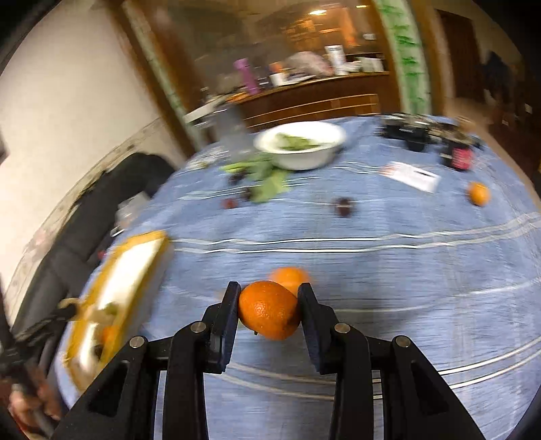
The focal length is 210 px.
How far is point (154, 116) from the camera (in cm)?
135.8
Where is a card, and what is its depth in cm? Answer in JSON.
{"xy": [410, 176], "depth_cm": 25.6}
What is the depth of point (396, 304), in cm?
15.5
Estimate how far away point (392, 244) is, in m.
0.198
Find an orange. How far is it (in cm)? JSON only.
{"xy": [268, 310], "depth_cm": 9.5}
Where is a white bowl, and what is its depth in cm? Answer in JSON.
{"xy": [301, 144], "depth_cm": 35.4}
